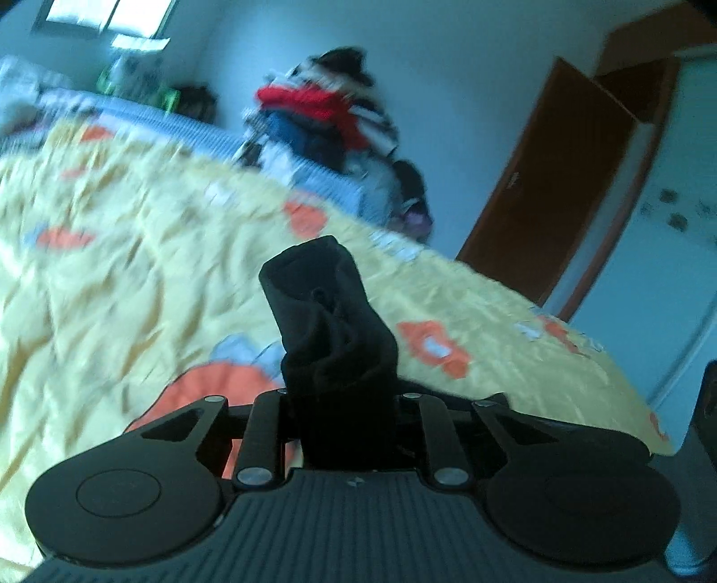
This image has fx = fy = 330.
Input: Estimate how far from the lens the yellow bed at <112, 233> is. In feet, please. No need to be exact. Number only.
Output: 1
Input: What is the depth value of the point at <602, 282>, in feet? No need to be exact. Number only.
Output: 4
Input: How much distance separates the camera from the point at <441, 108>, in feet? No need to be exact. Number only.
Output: 7
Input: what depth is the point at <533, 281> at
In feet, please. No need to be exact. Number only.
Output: 8
